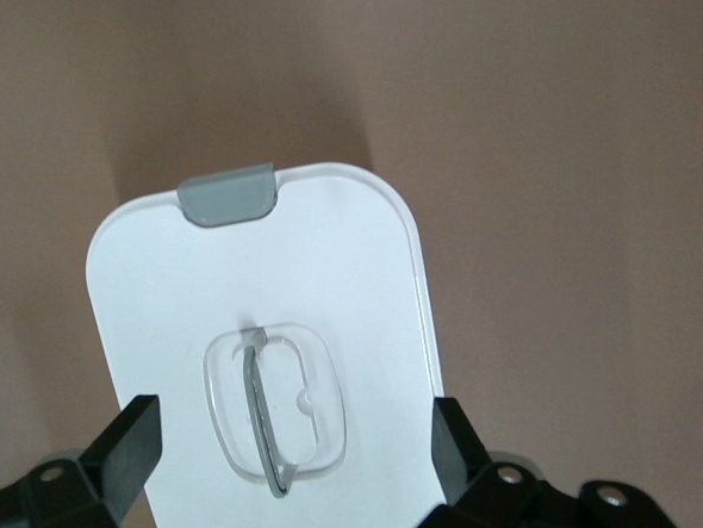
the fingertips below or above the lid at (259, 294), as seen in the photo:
below
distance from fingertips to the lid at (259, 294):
15.9 cm
